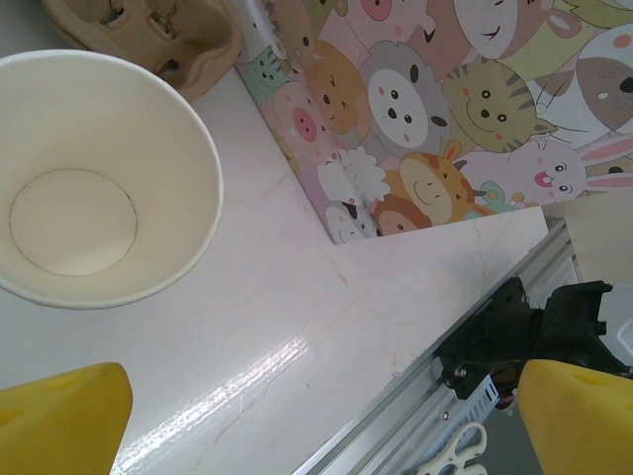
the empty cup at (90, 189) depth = 22 cm
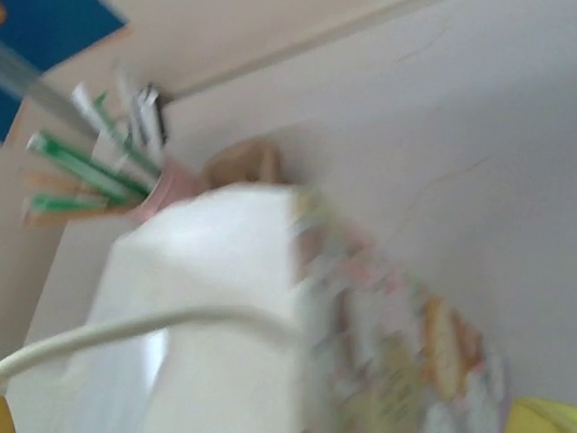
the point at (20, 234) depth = 83 cm
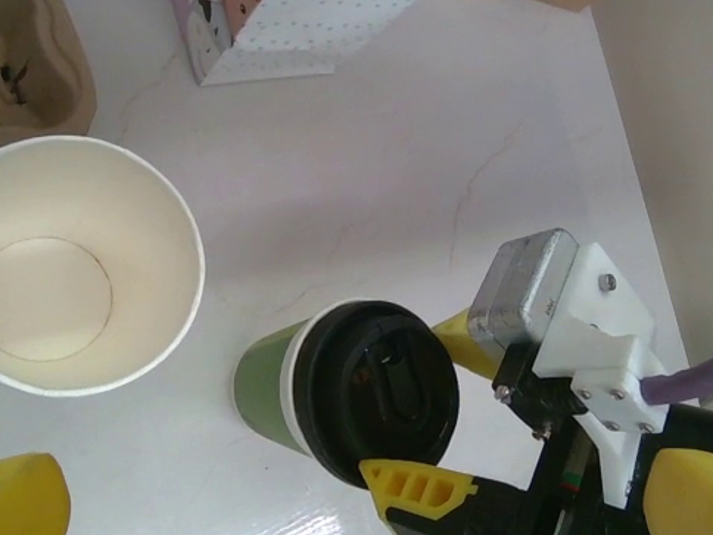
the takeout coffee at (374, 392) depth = 26 cm
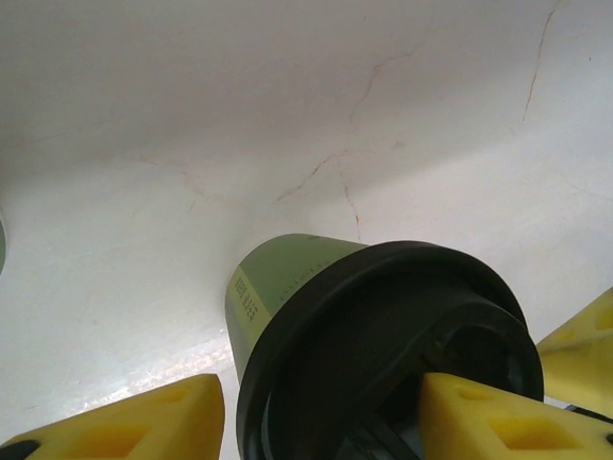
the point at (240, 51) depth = 19 cm
